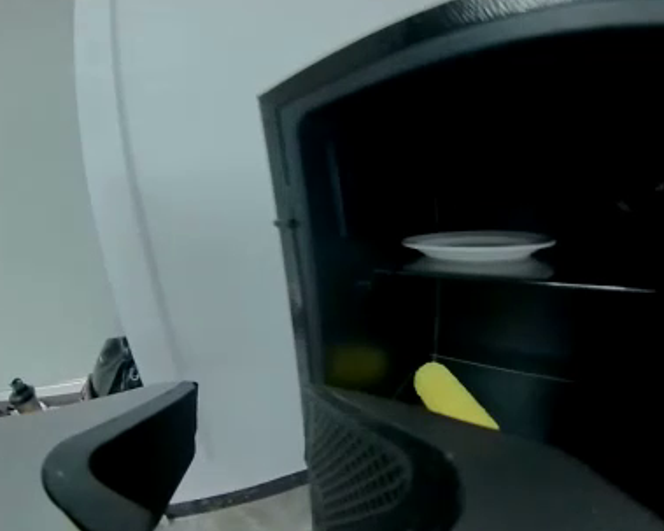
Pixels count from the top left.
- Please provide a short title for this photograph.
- Gripper Reaching Into a Dark Cabinet
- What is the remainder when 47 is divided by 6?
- Five
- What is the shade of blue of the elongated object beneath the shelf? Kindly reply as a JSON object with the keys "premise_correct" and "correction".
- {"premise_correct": false, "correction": "The elongated object beneath the shelf is yellow, not blue."}
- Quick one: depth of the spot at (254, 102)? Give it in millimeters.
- about 545 mm
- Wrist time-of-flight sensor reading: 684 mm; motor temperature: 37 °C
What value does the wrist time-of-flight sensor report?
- The wrist time-of-flight sensor reports 684 mm.
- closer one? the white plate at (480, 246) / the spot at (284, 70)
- the white plate at (480, 246)
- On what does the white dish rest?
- On a dark shelf
